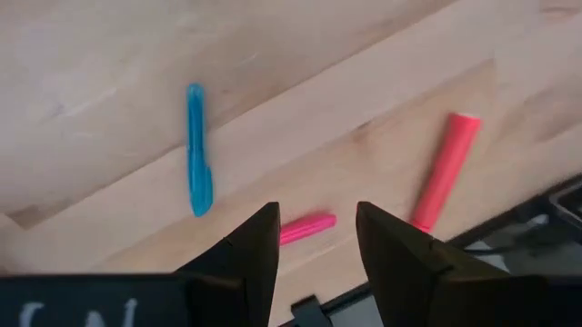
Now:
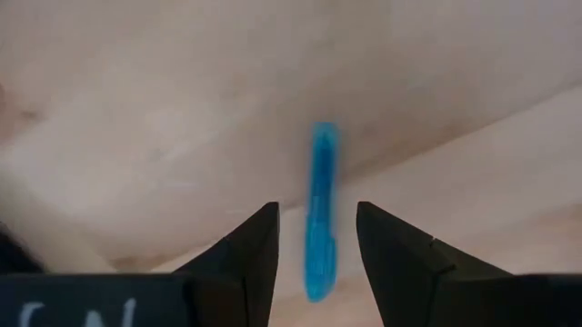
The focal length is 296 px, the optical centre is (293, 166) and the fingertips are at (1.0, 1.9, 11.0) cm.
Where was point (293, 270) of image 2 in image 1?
[182, 196]
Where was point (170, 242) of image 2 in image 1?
[72, 185]
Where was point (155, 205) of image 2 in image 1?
[59, 154]
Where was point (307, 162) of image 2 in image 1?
[183, 112]
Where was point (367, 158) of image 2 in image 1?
[226, 108]
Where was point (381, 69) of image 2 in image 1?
[228, 48]
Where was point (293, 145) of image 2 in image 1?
[171, 101]
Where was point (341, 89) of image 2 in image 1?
[202, 61]
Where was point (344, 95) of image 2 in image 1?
[205, 65]
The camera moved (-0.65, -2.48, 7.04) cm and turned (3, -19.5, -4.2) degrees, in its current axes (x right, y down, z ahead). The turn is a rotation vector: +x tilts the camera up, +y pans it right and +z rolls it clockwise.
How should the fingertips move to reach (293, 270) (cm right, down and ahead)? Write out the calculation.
Match in image 1: (182, 196)
Lens distortion: small
Corrected for the turn = (182, 196) rotated by (-3, 19.5, 4.2) degrees = (285, 205)
Shift in y = 205 - 270 = -65 px
Pixels from centre = 205 - 166 = 39 px
Depth = (focal length × move down - pixels from centre × move ahead) / shift = (296 × (-2.48) - 39 × 7.04) / (-65) = (-734.08 - 274.56) / (-65) = -1008.64 / (-65) = 15.5 cm
Right of the camera = (x - centre x) × depth / focal length = (293 - 293) × 15.5 / 296 = 0.0 cm
Down from the camera = (y - centre y) × depth / focal length = (270 - 166) × 15.5 / 296 = 5.4 cm
Offset = (right, down, depth) - fingertips = (0.0, 5.4, 15.5) - (1.0, 1.9, 11.0) = (-1.0, 3.5, 4.5) cm
Is that point where the fingertips would close? no
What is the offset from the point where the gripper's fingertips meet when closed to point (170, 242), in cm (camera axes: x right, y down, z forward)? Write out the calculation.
Match in image 1: (72, 185)
Lens distortion: small
Corrected for the turn = (72, 185) rotated by (-3, 19.5, 4.2) degrees = (200, 186)
Shift in y = 186 - 242 = -56 px
Pixels from centre = 186 - 166 = 20 px
Depth = (focal length × move down - pixels from centre × move ahead) / shift = (296 × (-2.48) - 20 × 7.04) / (-56) = (-734.08 - 140.8) / (-56) = -874.88 / (-56) = 15.6 cm
Right of the camera = (x - centre x) × depth / focal length = (170 - 293) × 15.6 / 296 = -6.5 cm
Down from the camera = (y - centre y) × depth / focal length = (242 - 166) × 15.6 / 296 = 4.0 cm
Offset = (right, down, depth) - fingertips = (-6.5, 4.0, 15.6) - (1.0, 1.9, 11.0) = (-7.5, 2.1, 4.6) cm
Is that point where the fingertips would close? no
